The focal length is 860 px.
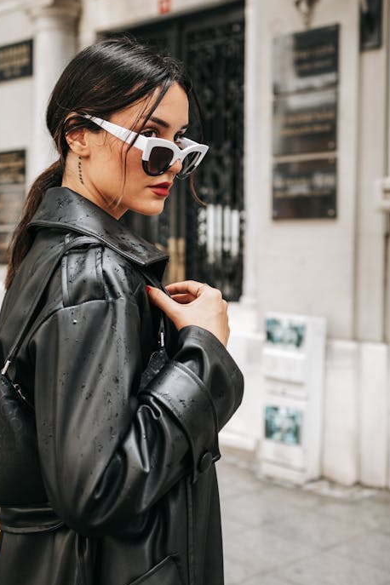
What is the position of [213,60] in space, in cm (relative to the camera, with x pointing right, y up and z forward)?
(17, 219, 804)

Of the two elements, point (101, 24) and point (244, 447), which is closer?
point (244, 447)

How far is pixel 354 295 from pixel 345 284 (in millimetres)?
102

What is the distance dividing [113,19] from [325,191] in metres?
3.69

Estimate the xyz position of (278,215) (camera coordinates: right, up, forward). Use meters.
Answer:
(0.66, 0.61, 6.78)

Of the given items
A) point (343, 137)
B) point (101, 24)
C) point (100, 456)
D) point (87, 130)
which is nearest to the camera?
point (100, 456)

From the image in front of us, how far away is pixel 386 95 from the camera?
6142mm

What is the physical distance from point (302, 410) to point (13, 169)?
16.9 ft

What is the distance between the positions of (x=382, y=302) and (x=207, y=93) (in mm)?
2919

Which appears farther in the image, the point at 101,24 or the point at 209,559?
the point at 101,24

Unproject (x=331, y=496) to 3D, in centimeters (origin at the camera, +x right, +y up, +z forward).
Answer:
(95, -142, 606)

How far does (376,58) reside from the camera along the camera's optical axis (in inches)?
242

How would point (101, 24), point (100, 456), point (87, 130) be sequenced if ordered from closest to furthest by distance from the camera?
point (100, 456)
point (87, 130)
point (101, 24)

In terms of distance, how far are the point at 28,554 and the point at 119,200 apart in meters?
0.74

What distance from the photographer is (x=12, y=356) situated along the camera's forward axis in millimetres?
1590

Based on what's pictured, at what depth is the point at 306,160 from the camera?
657 cm

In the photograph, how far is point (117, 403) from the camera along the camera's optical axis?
147cm

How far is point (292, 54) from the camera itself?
660 cm

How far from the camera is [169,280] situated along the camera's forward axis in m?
8.53

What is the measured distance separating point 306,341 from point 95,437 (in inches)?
193

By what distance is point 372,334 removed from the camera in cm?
630

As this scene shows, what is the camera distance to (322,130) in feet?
21.2

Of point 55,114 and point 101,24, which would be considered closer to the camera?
point 55,114
